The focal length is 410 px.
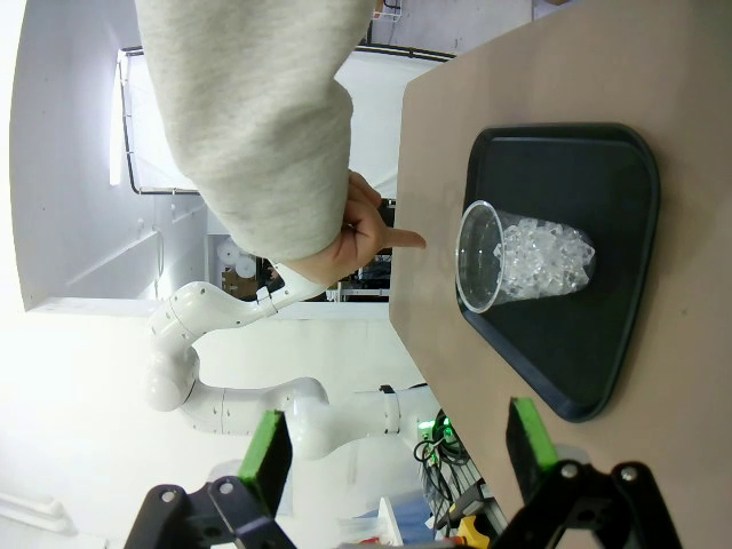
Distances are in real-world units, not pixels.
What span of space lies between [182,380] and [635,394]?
774 millimetres

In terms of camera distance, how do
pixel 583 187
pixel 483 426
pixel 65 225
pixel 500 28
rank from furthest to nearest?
pixel 65 225, pixel 500 28, pixel 483 426, pixel 583 187

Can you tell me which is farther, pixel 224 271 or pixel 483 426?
pixel 224 271

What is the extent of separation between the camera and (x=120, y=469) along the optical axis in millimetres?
1870

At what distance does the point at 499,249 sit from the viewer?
0.363m

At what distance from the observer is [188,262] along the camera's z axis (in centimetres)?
486.5

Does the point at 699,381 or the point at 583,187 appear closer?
the point at 699,381

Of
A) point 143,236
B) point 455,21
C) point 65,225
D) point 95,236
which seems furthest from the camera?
point 143,236

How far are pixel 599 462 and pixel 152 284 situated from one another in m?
4.230

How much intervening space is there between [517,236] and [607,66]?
0.182 metres

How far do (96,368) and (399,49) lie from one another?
2406 millimetres

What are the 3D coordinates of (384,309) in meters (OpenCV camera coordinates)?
(0.092, 0.104, 2.007)

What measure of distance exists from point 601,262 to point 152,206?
4166 mm

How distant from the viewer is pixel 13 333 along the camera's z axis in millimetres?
1615

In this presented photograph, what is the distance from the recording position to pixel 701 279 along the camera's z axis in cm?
21.1

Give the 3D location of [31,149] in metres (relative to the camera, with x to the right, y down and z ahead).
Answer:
(-1.989, -0.826, 1.757)

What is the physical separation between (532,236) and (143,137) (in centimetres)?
247.2

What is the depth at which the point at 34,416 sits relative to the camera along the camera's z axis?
1710mm

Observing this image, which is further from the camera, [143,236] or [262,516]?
[143,236]

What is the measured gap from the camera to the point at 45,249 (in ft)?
6.619

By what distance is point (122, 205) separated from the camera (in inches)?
120.18

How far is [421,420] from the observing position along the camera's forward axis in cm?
88.7

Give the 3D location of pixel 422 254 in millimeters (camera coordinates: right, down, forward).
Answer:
(110, -66, 793)
